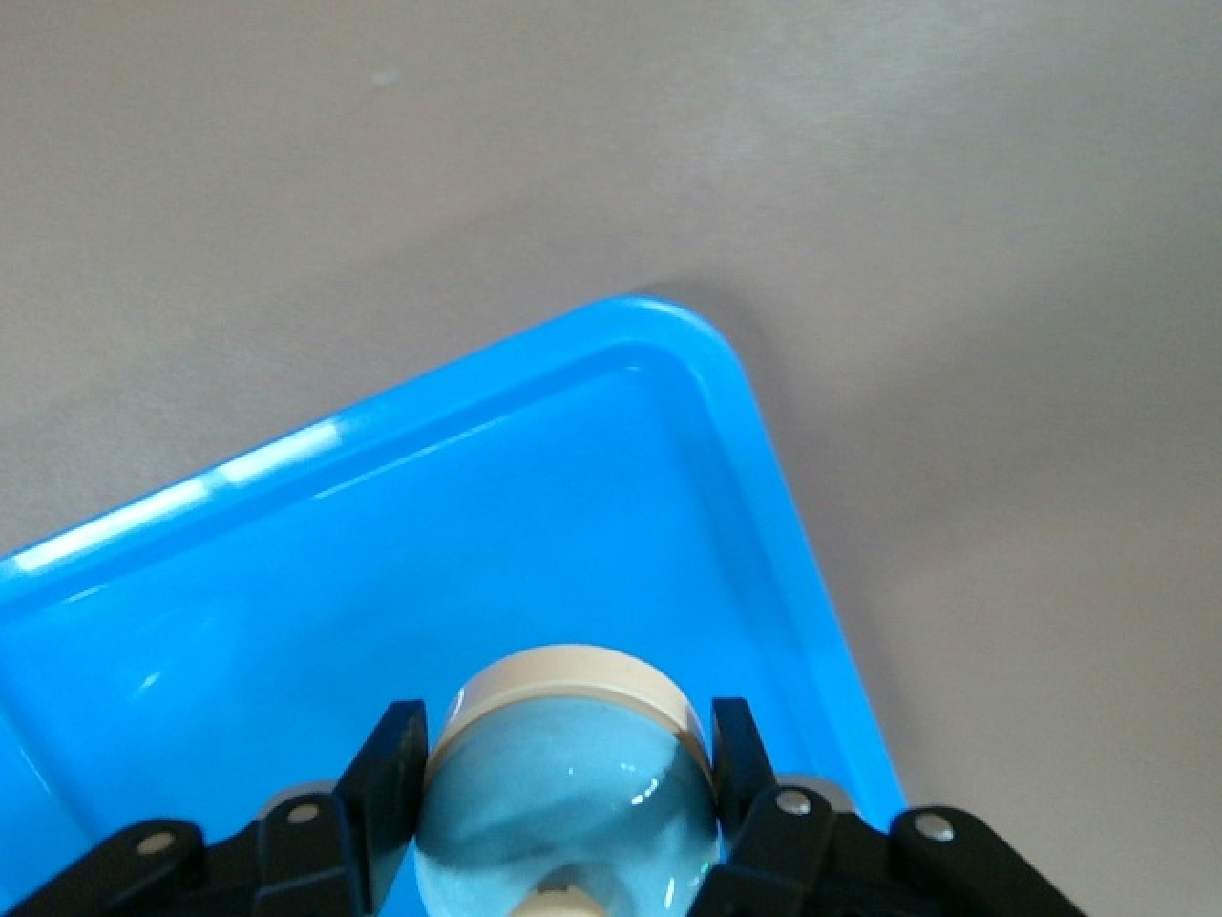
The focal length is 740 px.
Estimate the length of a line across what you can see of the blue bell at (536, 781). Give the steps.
Actual size ~ 5.3 cm
Opposite edges: (424, 781), (711, 781)
Size in pixels = 711 - 424 = 287 px
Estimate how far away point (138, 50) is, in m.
0.24
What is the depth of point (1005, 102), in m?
0.24
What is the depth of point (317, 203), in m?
0.25
